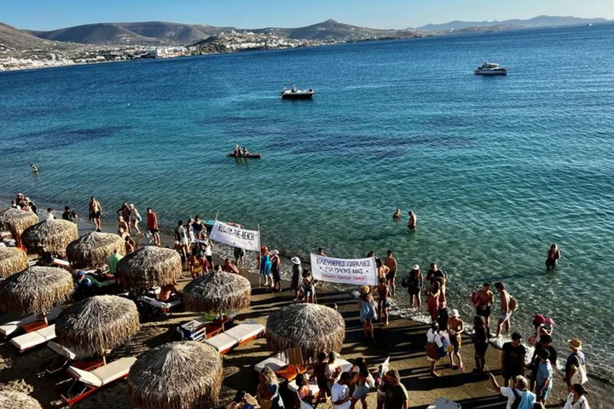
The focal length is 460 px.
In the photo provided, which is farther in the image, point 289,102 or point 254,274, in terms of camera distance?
point 289,102

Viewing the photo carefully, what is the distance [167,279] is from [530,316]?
11.3m

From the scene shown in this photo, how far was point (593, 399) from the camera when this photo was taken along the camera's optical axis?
10.6m

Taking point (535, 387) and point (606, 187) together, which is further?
point (606, 187)

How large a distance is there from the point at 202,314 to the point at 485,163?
2421 centimetres

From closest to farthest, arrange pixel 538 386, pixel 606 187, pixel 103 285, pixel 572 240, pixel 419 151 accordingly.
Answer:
1. pixel 538 386
2. pixel 103 285
3. pixel 572 240
4. pixel 606 187
5. pixel 419 151

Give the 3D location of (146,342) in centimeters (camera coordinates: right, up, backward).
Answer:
(-451, -387, -1299)

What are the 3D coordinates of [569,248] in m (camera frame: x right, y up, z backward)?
(10.75, -1.80, -18.97)

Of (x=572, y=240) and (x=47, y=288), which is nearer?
(x=47, y=288)

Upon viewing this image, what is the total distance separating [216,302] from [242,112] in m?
52.3

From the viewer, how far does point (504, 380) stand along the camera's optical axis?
1086cm

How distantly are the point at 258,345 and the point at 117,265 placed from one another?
17.9ft

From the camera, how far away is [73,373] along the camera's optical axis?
10680 millimetres

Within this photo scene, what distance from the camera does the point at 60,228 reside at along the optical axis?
17.5 meters

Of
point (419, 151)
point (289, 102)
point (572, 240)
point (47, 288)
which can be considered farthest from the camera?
point (289, 102)

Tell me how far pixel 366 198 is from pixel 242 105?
155 ft

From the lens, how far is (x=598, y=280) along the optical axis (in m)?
16.3

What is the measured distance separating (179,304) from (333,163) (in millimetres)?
21135

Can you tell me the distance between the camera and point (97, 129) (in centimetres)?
5522

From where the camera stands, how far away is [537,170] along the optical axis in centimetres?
2941

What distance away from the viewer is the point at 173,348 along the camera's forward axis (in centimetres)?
932

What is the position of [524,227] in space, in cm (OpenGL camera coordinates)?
(1001, -104, -2127)

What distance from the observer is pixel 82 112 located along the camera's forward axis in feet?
233
